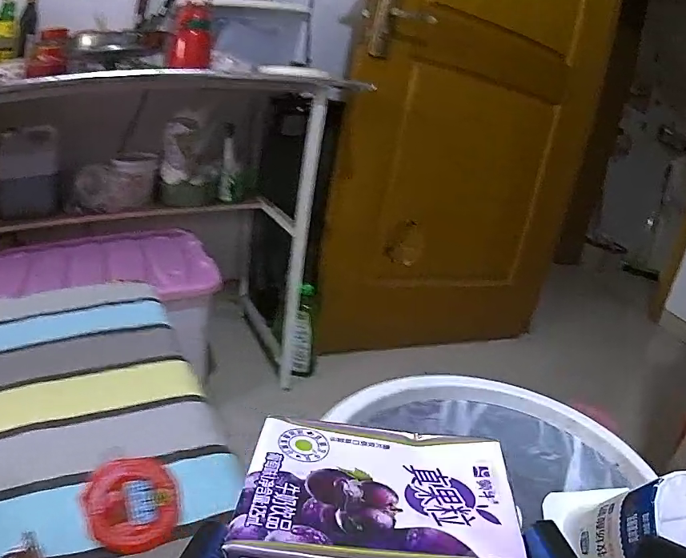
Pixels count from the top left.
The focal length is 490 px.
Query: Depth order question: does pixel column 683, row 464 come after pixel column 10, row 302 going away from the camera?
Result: yep
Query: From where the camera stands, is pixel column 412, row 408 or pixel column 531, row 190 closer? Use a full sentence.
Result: Weighing pixel column 412, row 408 against pixel column 531, row 190 for camera distance, the nearer is pixel column 412, row 408.
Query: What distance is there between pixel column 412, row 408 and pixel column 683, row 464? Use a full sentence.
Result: From pixel column 412, row 408 to pixel column 683, row 464 it is 853 millimeters.
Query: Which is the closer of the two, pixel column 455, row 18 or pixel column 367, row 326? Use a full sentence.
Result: Comparing pixel column 455, row 18 and pixel column 367, row 326, the smaller distance from the camera belongs to pixel column 455, row 18.
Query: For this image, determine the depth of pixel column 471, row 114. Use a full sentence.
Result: The distance between the lens and pixel column 471, row 114 is 1226 millimeters.
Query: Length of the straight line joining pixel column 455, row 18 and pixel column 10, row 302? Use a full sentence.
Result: The real-world distance between pixel column 455, row 18 and pixel column 10, row 302 is approximately 1125 millimeters.
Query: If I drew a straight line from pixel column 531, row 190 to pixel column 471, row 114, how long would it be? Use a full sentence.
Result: In the real scene, pixel column 531, row 190 and pixel column 471, row 114 are separated by 343 millimeters, point to point.
